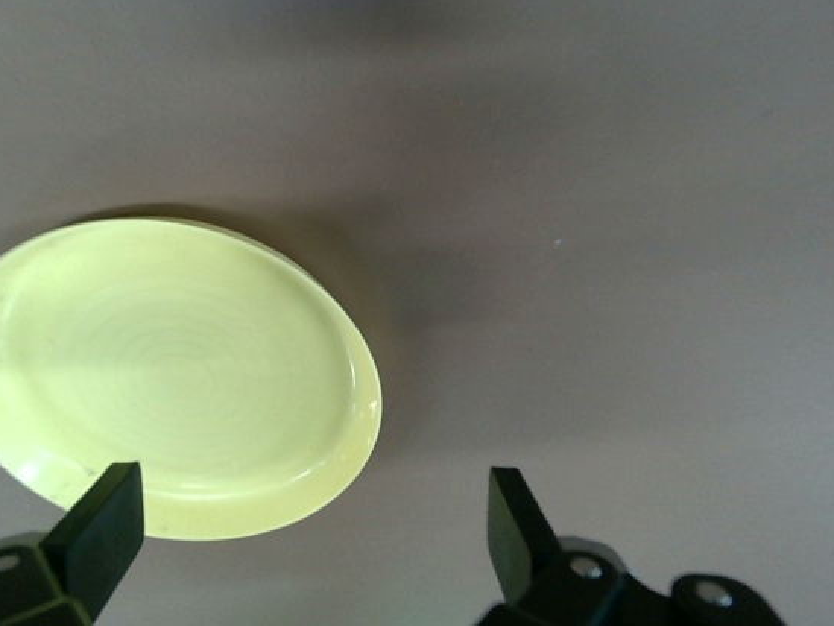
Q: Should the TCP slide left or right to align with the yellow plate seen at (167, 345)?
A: left
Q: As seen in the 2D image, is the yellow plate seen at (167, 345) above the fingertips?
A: yes
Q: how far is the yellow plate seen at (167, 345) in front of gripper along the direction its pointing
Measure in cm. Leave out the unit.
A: 9.8
